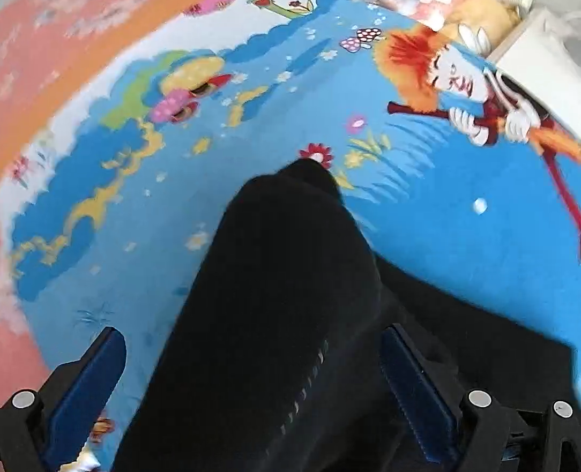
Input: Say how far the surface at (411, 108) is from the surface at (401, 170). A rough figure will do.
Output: 8 cm
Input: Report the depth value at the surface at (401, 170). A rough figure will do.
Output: 28 cm
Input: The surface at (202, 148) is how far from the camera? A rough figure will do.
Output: 32 cm
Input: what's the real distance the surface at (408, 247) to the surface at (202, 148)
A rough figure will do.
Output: 22 cm
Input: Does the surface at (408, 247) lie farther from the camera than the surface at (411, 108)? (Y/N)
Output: N
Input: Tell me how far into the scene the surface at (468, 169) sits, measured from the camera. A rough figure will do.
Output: 27 cm
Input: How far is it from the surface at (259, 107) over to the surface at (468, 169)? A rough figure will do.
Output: 22 cm
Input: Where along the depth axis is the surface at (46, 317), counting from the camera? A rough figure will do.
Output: 28 cm
